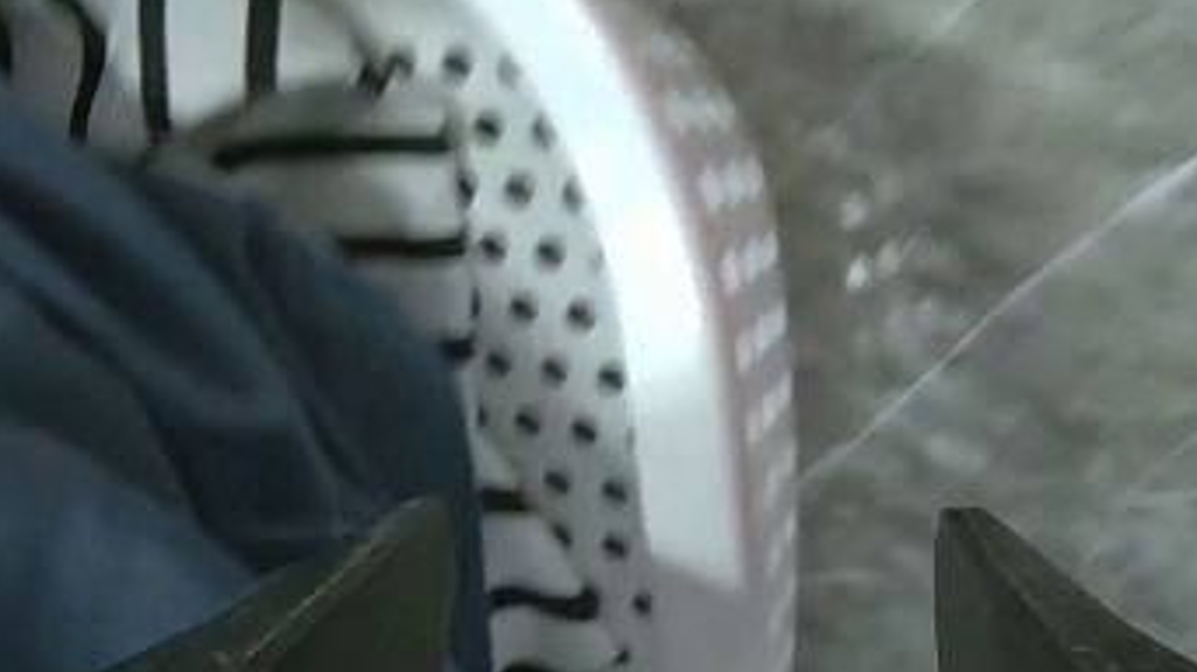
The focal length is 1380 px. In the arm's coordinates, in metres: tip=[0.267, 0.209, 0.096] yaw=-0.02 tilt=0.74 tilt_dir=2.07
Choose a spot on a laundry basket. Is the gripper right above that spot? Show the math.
Laundry basket: at (631, 337)
Going straight down, the gripper lands at: (683, 533)
Gap right in the image ~ -0.004 m
Gap up in the image ~ 0.022 m
Image right, in the arm's axes = (cos(yaw), sin(yaw)) = (cos(-0.02), sin(-0.02)) = (1.000, -0.020)
Image up, in the arm's axes = (-sin(yaw), cos(yaw)) = (0.020, 1.000)
Move = gap right * image right + gap up * image up = -0.004 * (1.000, -0.020) + 0.022 * (0.020, 1.000) = (-0.004, 0.022) m
Target = tip + move = (0.267, 0.209) + (-0.004, 0.022) = (0.263, 0.231) m
Distance to move = sqrt((-0.004)**2 + 0.022**2) = 0.022 m
Lined up (within 0.02 m)? 0.022 >= 0.02, so no
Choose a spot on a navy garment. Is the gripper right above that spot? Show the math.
Navy garment: at (43, 397)
Going straight down, the gripper lands at: (683, 533)
Gap right in the image ~ -0.083 m
Gap up in the image ~ 0.009 m
Image right, in the arm's axes = (cos(yaw), sin(yaw)) = (cos(-0.02), sin(-0.02)) = (1.000, -0.020)
Image up, in the arm's axes = (-sin(yaw), cos(yaw)) = (0.020, 1.000)
Move = gap right * image right + gap up * image up = -0.083 * (1.000, -0.020) + 0.009 * (0.020, 1.000) = (-0.083, 0.011) m
Target = tip + move = (0.267, 0.209) + (-0.083, 0.011) = (0.184, 0.220) m
Distance to move = sqrt((-0.083)**2 + 0.011**2) = 0.084 m
Lined up (within 0.02 m)? 0.084 >= 0.02, so no
